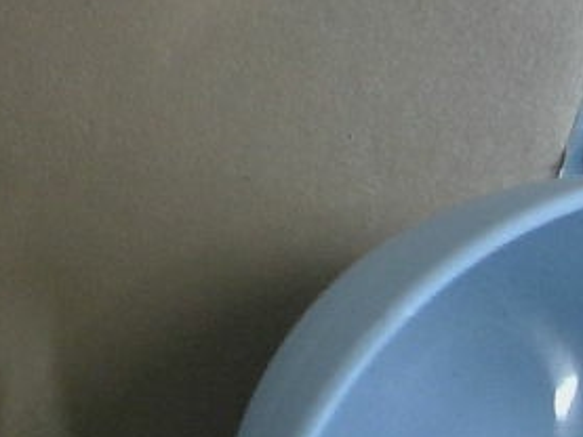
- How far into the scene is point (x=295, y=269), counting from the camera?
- 20.0 cm.
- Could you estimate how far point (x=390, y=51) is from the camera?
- Estimated at 19.8 cm.
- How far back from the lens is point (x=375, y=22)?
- Roughly 19.6 cm from the viewpoint.
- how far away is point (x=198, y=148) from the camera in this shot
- Looks like 18.6 cm.
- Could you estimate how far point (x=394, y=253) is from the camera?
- Estimated at 17.3 cm.
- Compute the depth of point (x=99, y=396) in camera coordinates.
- Around 18.9 cm.
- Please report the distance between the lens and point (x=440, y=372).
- The depth is 20.5 cm.
